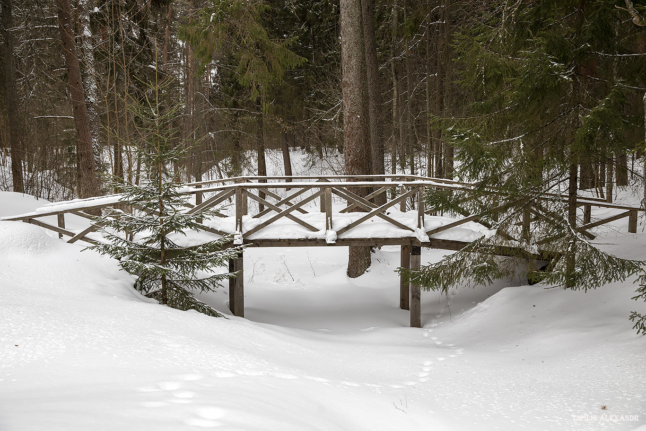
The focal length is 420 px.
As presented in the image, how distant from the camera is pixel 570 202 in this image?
6203 millimetres

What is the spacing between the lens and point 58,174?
1566 centimetres

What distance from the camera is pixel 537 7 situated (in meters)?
5.94

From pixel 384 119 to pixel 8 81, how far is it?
12.8 meters

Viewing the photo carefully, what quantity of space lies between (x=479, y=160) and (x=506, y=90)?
126cm

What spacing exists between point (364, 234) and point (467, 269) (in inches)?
83.1

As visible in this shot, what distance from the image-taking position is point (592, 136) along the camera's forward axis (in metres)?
5.17

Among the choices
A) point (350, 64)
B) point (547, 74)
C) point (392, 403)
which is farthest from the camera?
point (350, 64)

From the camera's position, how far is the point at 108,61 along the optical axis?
428 inches

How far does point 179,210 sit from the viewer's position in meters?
6.07

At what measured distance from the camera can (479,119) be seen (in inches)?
249

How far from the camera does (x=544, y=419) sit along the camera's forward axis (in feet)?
11.8

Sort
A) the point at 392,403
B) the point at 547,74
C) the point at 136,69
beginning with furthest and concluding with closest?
the point at 136,69, the point at 547,74, the point at 392,403

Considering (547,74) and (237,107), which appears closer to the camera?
(547,74)

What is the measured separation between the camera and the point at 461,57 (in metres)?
6.30

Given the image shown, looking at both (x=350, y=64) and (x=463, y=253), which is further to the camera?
(x=350, y=64)

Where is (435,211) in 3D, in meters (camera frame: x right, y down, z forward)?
(2.11, -0.07, 7.96)

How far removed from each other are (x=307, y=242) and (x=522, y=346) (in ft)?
12.6

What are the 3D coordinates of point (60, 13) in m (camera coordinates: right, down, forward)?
(-6.17, -4.74, 9.96)

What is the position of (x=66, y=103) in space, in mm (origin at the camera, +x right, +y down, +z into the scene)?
(-9818, -4271, 16219)

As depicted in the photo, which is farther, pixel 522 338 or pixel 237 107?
pixel 237 107

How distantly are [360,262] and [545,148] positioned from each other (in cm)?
551

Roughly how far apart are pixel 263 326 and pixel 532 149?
15.4ft
